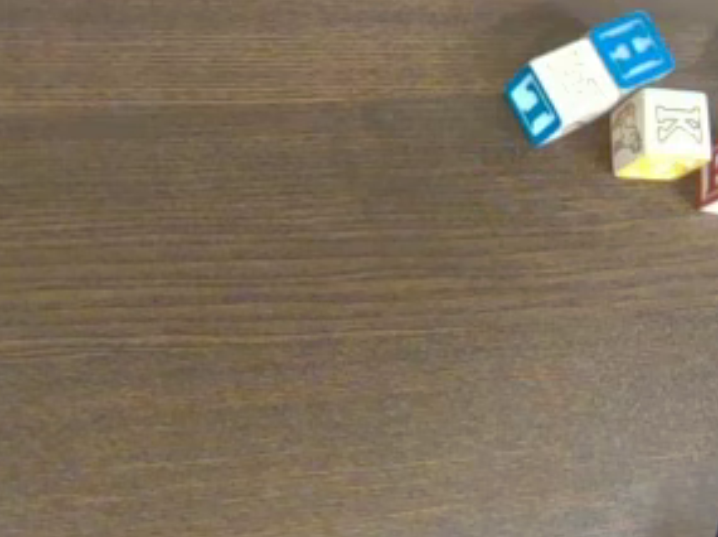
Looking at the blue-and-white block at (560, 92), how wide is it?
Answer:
approximately 4.0 centimetres
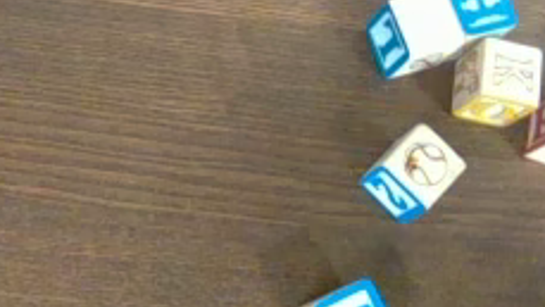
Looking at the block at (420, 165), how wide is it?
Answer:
approximately 4.0 centimetres
